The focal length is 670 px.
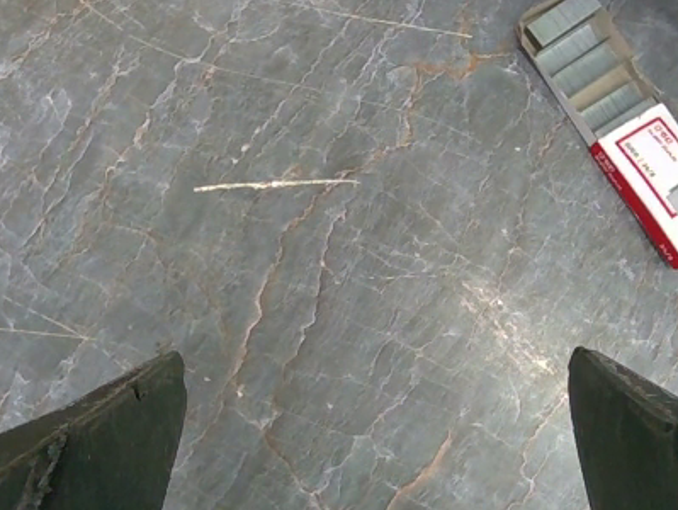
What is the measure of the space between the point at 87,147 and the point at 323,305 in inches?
4.69

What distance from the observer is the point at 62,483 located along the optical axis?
0.310 ft

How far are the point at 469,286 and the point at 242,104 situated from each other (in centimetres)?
12.7

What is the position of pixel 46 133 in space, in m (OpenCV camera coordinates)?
(-0.121, -0.050, 0.288)

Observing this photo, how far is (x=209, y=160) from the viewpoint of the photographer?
0.291 meters

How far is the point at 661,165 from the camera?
290 mm

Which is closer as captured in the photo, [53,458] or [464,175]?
[53,458]

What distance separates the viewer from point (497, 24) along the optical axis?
314 mm

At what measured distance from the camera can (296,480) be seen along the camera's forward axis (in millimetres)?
270

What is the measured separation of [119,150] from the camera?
0.289m

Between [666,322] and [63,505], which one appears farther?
[666,322]

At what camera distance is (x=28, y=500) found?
0.086m

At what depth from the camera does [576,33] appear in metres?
0.313

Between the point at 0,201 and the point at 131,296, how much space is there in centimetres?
6.6

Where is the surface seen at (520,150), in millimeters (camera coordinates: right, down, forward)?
(84, -48, 303)

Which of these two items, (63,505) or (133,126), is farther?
(133,126)

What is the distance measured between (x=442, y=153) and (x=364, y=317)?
8.2cm

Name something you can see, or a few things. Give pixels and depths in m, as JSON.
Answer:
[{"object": "box", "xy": [663, 189], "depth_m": 0.287}]
